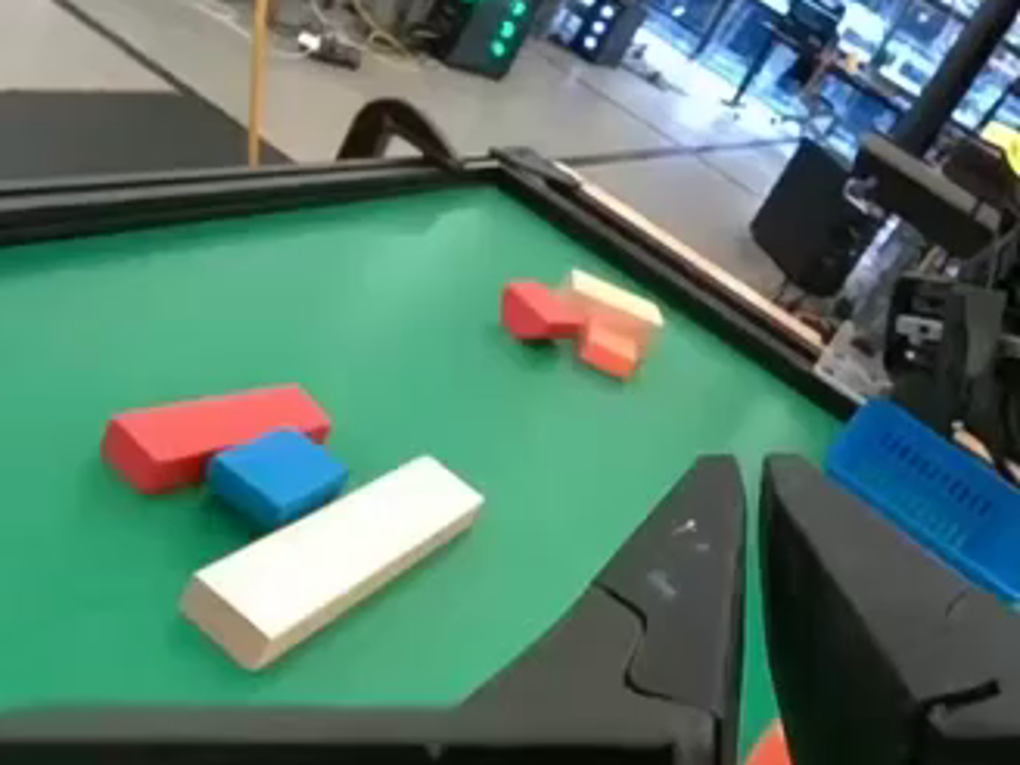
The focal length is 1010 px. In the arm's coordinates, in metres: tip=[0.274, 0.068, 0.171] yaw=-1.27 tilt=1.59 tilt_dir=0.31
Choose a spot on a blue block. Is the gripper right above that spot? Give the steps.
Blue block: pixel (278, 474)
Spot straight below the gripper: below the image
Offset right in the image ≈ -0.072 m
Offset up in the image ≈ 0.191 m
Image right, in the arm's axes = (cos(yaw), sin(yaw)) = (cos(-1.27), sin(-1.27)) = (0.296, -0.955)
Image up, in the arm's axes = (-sin(yaw), cos(yaw)) = (0.955, 0.296)
Move = offset right * image right + offset up * image up = -0.072 * (0.296, -0.955) + 0.191 * (0.955, 0.296) = (0.161, 0.125) m
Target = tip + move = (0.274, 0.068) + (0.161, 0.125) = (0.435, 0.193) m
Length of the move = sqrt(0.161^2 + 0.125^2) = 0.204 m
Lined up (within 0.02 m)? 0.204 >= 0.02, so no
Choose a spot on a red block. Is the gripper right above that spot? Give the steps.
Red block: pixel (160, 443)
Spot straight below the gripper: below the image
Offset right in the image ≈ -0.107 m
Offset up in the image ≈ 0.185 m
Image right, in the arm's axes = (cos(yaw), sin(yaw)) = (cos(-1.27), sin(-1.27)) = (0.296, -0.955)
Image up, in the arm's axes = (-sin(yaw), cos(yaw)) = (0.955, 0.296)
Move = offset right * image right + offset up * image up = -0.107 * (0.296, -0.955) + 0.185 * (0.955, 0.296) = (0.145, 0.157) m
Target = tip + move = (0.274, 0.068) + (0.145, 0.157) = (0.419, 0.225) m
Length of the move = sqrt(0.145^2 + 0.157^2) = 0.214 m
Lined up (within 0.02 m)? 0.214 >= 0.02, so no
